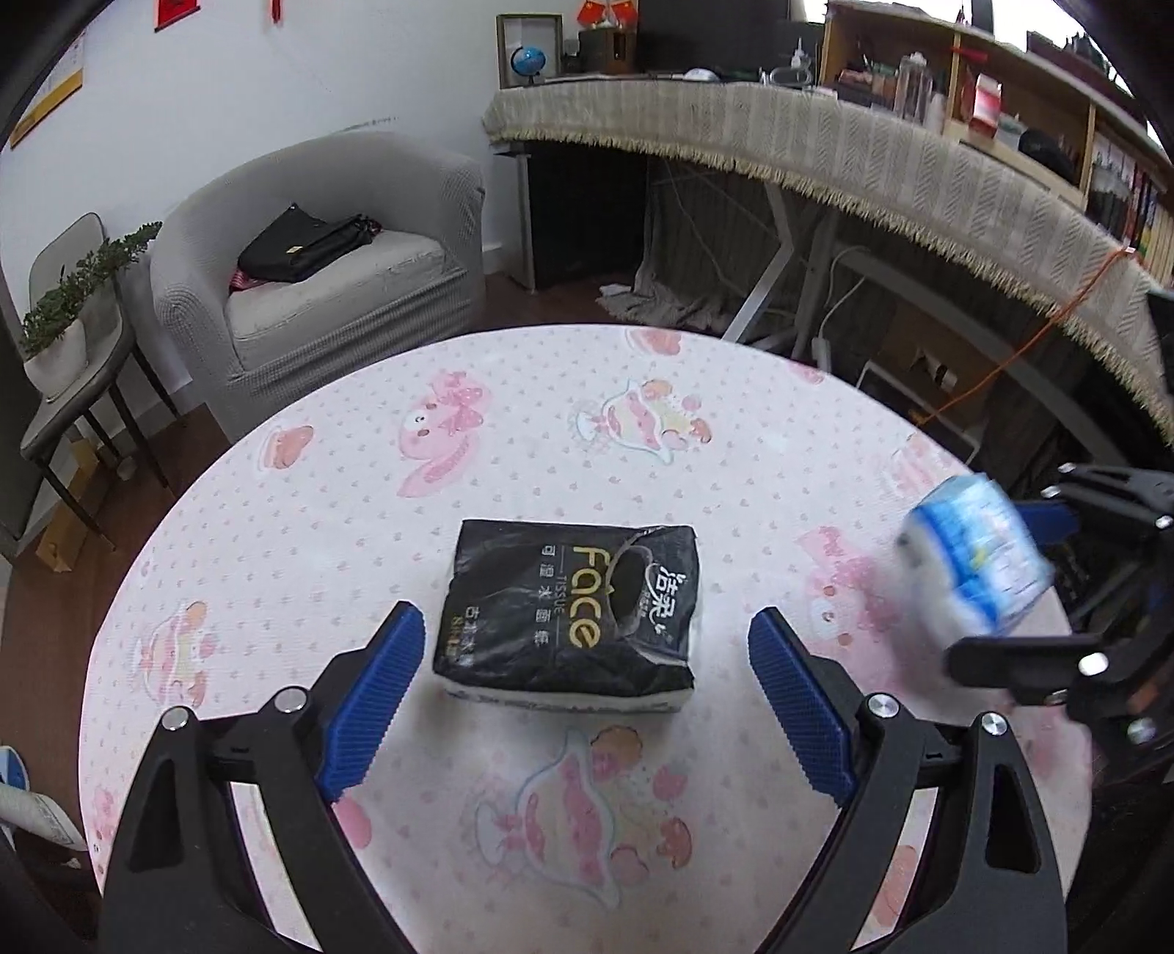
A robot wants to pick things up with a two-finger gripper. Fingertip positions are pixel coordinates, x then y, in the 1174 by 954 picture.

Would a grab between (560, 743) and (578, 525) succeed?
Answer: Yes

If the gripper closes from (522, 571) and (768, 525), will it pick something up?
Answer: No

